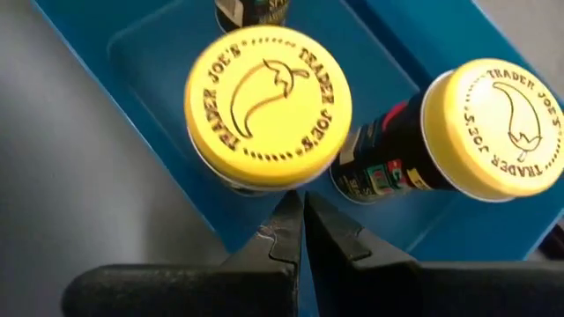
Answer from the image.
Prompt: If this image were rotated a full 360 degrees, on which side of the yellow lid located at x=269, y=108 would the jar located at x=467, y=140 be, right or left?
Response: right

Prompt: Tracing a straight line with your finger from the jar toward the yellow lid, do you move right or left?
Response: left

